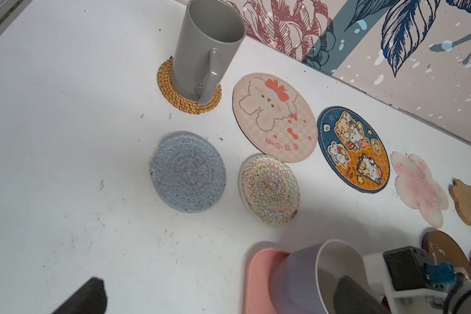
<question>Are my fingertips within 600 mm of the grey mug?</question>
<answer>Yes.</answer>
<question>Would the gripper still be short of the light blue cup at (305,277) after advancing 200 mm in the direction it points?</question>
<answer>No.</answer>
<question>From the tips of the fingers, how far is it to the woven straw coaster at (182,103)? Answer in millimetres. Leave out the unit.</question>
<answer>310</answer>
